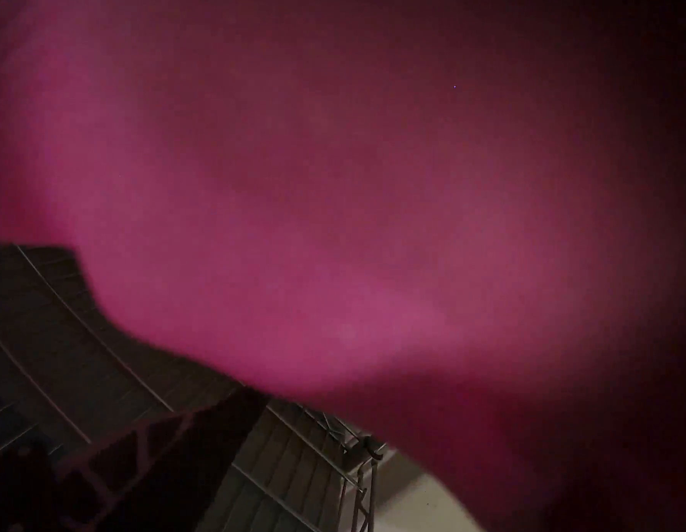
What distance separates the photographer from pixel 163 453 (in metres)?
0.073

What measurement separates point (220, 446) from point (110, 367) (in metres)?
0.257

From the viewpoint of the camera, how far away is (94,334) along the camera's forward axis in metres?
0.302

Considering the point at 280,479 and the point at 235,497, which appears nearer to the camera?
the point at 235,497

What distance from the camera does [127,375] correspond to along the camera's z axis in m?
0.296

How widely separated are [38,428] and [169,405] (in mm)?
109

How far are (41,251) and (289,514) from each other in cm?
32.8

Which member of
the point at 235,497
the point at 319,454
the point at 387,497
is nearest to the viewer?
the point at 235,497

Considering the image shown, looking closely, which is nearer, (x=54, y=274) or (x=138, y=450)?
(x=138, y=450)

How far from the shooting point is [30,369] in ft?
0.762

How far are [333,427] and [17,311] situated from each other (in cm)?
35.0

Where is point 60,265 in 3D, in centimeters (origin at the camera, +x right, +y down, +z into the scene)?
(-26.3, -0.4, 33.2)

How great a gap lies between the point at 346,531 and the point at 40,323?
1.099 feet

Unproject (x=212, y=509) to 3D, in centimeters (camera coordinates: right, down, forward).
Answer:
(-10.0, 17.8, 25.3)

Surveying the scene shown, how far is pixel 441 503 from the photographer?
0.516 m

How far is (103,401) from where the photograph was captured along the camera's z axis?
261mm

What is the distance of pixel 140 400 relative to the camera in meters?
0.287

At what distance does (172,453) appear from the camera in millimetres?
75

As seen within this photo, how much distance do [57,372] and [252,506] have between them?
18.1 centimetres

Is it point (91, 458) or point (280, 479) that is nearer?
point (91, 458)

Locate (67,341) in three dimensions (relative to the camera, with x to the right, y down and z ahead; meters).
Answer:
(-0.217, 0.056, 0.276)

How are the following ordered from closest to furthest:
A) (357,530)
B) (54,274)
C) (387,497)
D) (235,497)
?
(235,497)
(54,274)
(357,530)
(387,497)

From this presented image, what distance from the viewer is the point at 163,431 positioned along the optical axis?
8.0 cm
